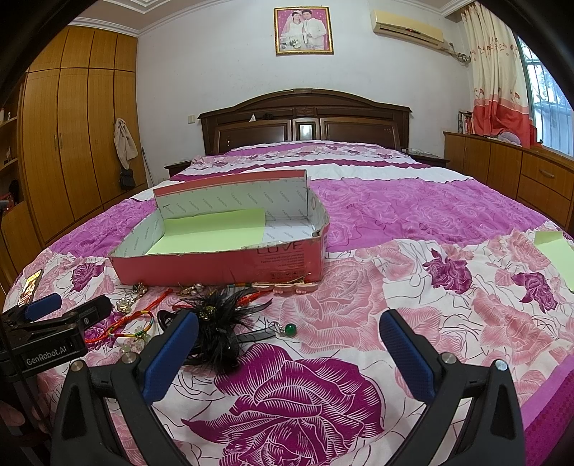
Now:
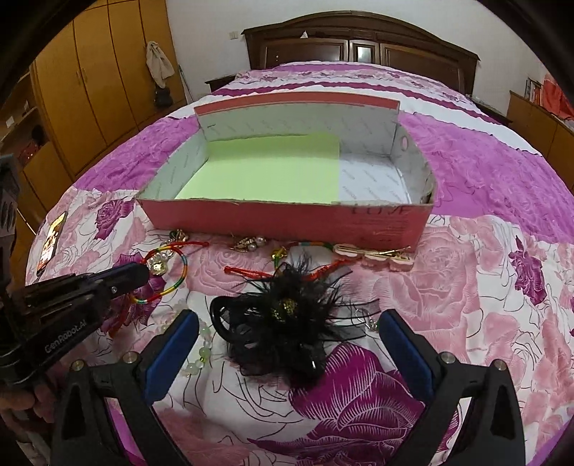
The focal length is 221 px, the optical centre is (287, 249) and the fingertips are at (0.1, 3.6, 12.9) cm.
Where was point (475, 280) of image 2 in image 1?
[381, 288]
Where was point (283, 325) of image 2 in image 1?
[203, 322]
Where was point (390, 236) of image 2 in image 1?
[293, 269]
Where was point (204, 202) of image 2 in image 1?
[157, 256]
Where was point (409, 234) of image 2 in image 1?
[310, 265]
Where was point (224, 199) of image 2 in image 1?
[171, 253]
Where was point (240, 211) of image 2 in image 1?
[182, 262]
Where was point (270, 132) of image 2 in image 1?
[211, 210]
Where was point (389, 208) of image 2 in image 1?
[284, 245]
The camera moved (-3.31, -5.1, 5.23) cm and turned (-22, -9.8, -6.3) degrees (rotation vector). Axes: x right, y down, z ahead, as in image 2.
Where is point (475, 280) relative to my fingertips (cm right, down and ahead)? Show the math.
Match in image 1: (381, 288)
Lens distortion: too large to triangulate
Depth: about 13.5 cm
Right of the camera: about 15.9 cm
Down from the camera: about 2.6 cm
From the fingertips = (right, down, depth) - fingertips = (15.9, 2.6, 13.5) - (0.1, 3.6, 12.9) = (15.8, -1.0, 0.6) cm
Between the fingers? no
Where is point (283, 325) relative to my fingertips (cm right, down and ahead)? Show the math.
Match in image 1: (203, 322)
Lens distortion: small
Without the rotation = (203, 322) rotated by (22, 9.8, 6.3) degrees = (245, 227)
Shift in y = 227 - 325 = -98 px
Pixels from centre = 227 - 249 = -22 px
Depth = (focal length * move down - pixels from centre * move ahead) / shift = (221 * (-5.1) - (-22) * 5.23) / (-98) = (-1127.1 - (-115.06)) / (-98) = -1012.04 / (-98) = 10.3 cm
Right of the camera = (x - centre x) * depth / focal length = (283 - 287) * 10.3 / 221 = -0.2 cm
Down from the camera = (y - centre y) * depth / focal length = (325 - 249) * 10.3 / 221 = 3.5 cm
From the fingertips = (right, down, depth) - fingertips = (-0.2, 3.5, 10.3) - (0.1, 3.6, 12.9) = (-0.3, -0.1, -2.6) cm
Between the fingers? yes
